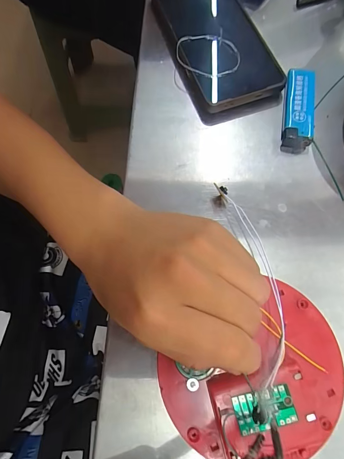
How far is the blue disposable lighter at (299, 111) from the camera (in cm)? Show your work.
Opposite edges: (302, 69), (296, 154)
Physical span ≈ 7.5 cm
Span in pixels = √((302 − 296)² + (154 − 69)²) = 85 px
Focal length ≈ 300 px
Distance = focal length × physical span / span in pixels = 300 × 7.5 / 85 = 26.5 cm
